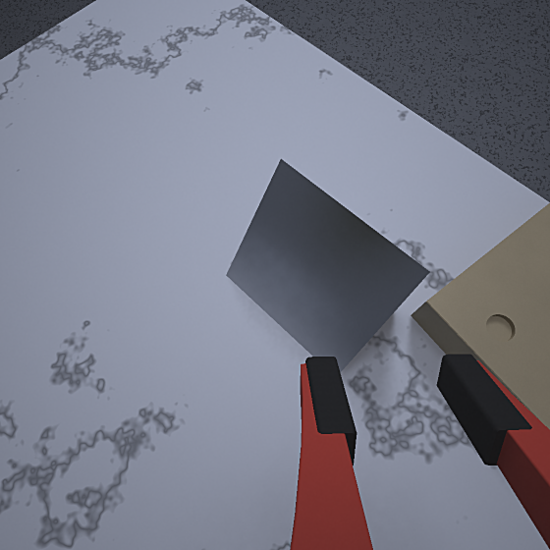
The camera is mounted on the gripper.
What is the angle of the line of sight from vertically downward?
21 deg.
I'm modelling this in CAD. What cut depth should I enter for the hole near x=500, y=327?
0.4 centimetres.
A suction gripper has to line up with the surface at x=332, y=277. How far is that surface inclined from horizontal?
50 deg.
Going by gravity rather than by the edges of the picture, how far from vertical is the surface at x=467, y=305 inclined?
90 deg.
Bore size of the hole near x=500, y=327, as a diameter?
1.8 centimetres.
